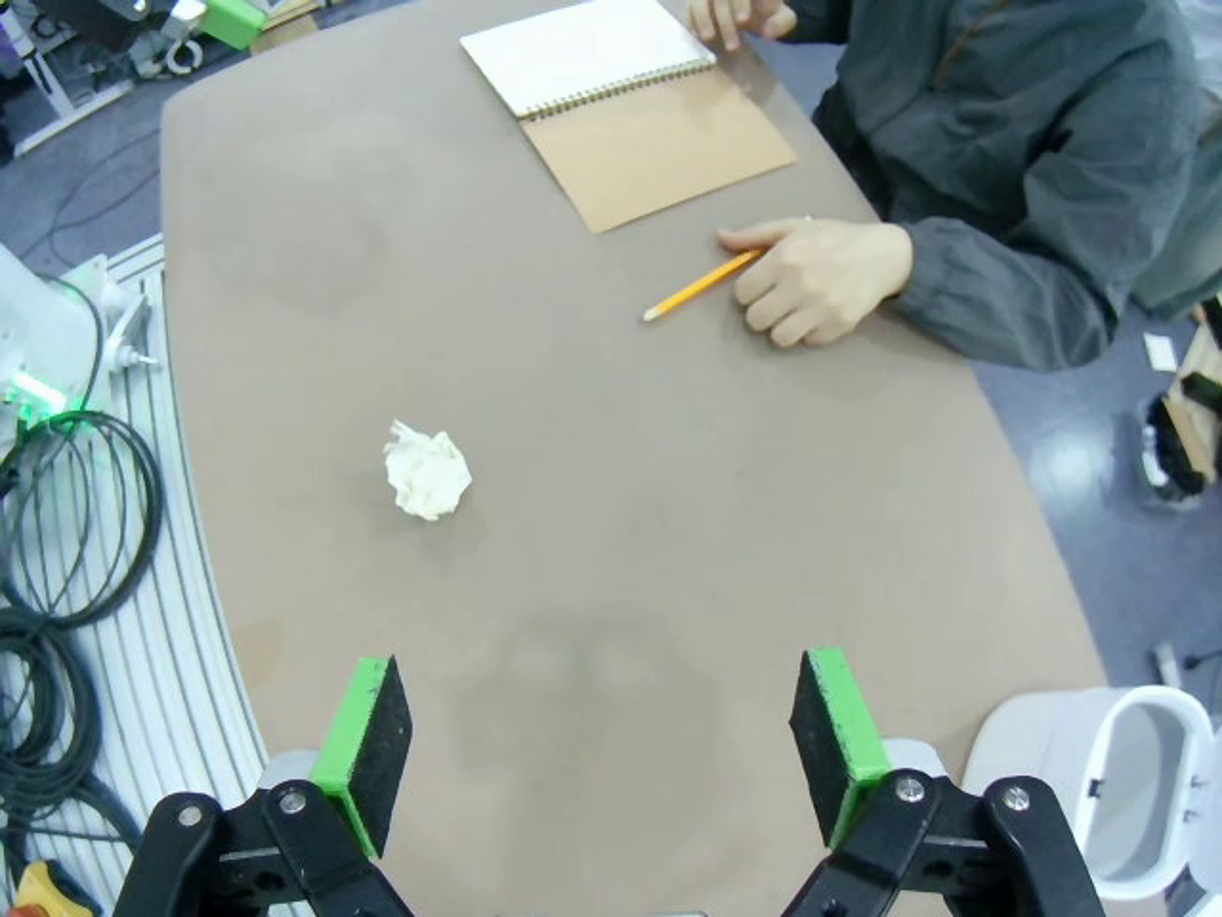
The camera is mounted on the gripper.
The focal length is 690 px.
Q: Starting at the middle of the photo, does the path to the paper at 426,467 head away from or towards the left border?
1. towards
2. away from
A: 1.
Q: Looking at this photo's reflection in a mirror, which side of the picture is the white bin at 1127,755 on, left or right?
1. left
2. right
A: 1.
